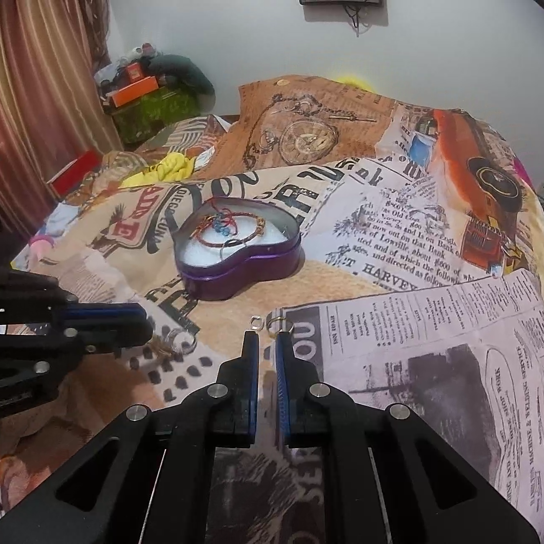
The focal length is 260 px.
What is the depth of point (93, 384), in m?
0.134
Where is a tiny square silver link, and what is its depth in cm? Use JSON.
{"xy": [255, 322], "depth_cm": 18.2}
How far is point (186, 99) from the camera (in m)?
1.362
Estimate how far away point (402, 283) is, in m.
0.184
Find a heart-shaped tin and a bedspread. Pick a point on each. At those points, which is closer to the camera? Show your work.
Heart-shaped tin: pixel (270, 262), depth ≈ 19.3 cm
Bedspread: pixel (395, 218), depth ≈ 22.7 cm
Comparison: 19.3 < 22.7
Closer to the camera: heart-shaped tin
